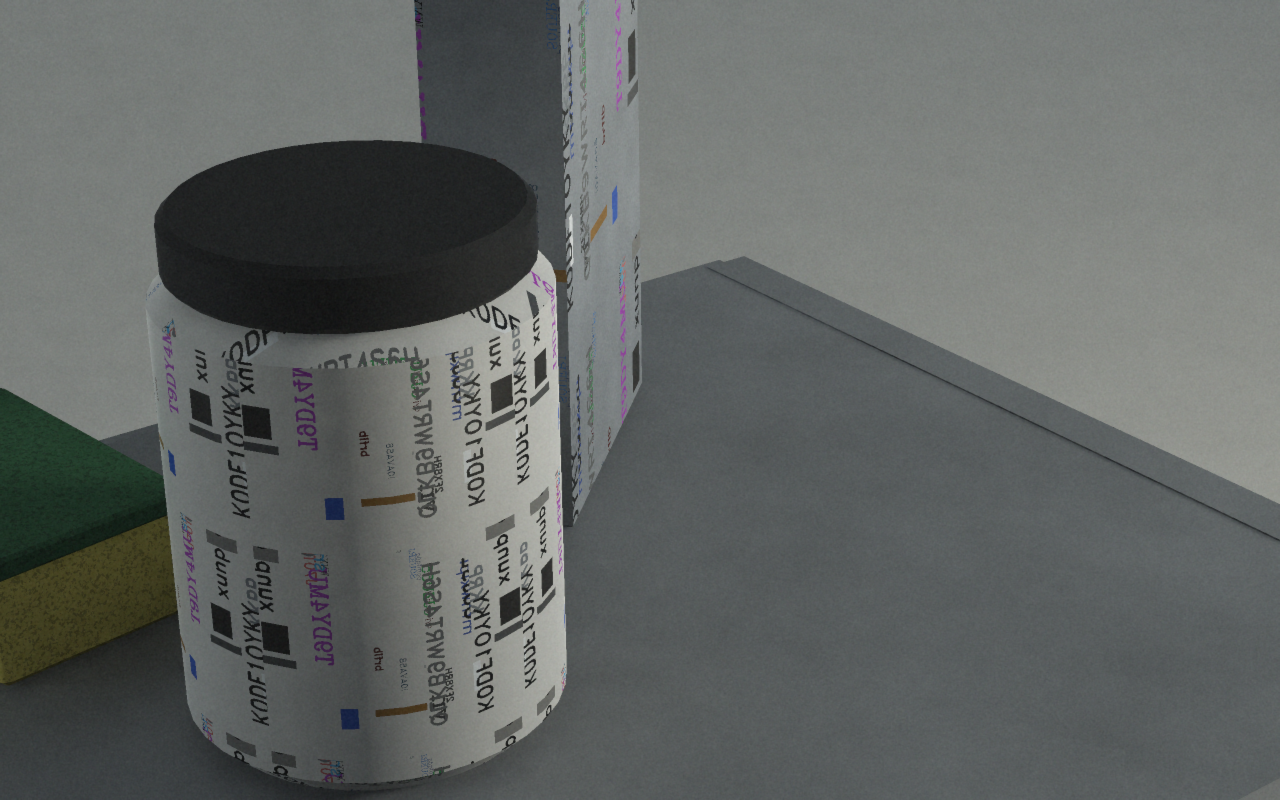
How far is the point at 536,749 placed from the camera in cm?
55.1

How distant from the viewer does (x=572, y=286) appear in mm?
625

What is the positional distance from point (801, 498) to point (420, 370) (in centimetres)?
19.6

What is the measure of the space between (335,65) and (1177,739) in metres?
1.592

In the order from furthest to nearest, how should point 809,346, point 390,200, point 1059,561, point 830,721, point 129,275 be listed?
1. point 129,275
2. point 809,346
3. point 1059,561
4. point 830,721
5. point 390,200

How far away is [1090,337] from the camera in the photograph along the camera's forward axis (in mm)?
1511

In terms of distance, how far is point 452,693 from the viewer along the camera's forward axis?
52.5 centimetres

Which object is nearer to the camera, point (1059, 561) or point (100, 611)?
point (100, 611)

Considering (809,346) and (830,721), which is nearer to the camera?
(830,721)

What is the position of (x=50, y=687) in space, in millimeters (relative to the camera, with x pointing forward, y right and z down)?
(578, -142, 69)

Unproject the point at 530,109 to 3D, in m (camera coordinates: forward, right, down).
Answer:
(0.600, -0.027, -0.072)

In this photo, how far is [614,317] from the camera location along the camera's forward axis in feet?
2.238

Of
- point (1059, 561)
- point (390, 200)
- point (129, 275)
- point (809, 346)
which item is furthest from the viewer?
point (129, 275)

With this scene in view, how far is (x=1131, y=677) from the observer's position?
22.69 inches

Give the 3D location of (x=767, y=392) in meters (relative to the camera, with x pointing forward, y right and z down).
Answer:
(0.726, 0.038, -0.002)

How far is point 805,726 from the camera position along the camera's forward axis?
1.833 ft

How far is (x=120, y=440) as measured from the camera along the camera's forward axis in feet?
2.299

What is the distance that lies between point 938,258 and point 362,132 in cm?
50.6

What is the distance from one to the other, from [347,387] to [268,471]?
2.7 cm

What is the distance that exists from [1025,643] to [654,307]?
0.233 metres

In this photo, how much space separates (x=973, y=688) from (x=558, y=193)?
16.1 cm

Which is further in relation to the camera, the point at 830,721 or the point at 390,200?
the point at 830,721

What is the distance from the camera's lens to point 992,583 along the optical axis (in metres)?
0.618
